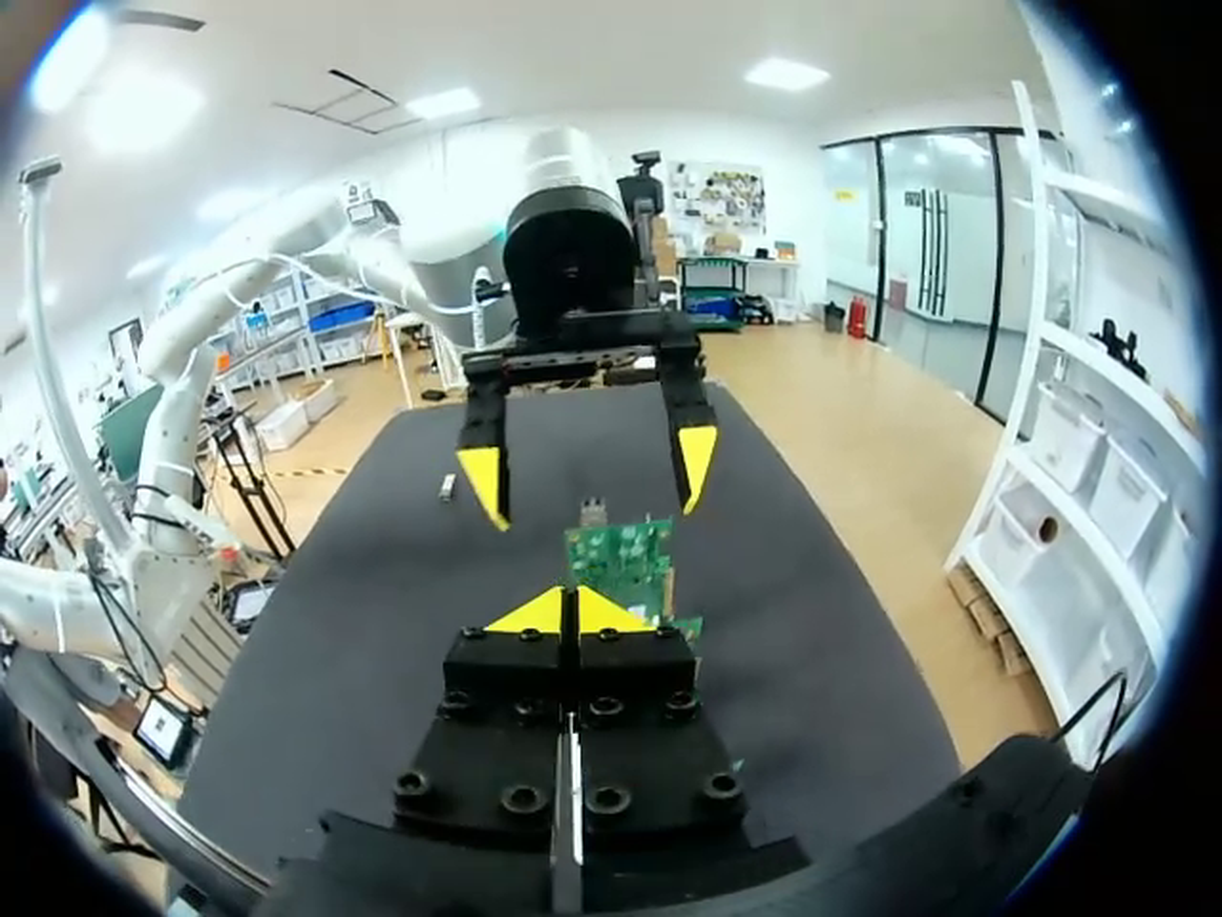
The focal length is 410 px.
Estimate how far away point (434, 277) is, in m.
0.336
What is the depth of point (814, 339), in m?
3.414
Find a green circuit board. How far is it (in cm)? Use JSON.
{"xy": [621, 562], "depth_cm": 25.2}
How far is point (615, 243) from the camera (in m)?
0.180
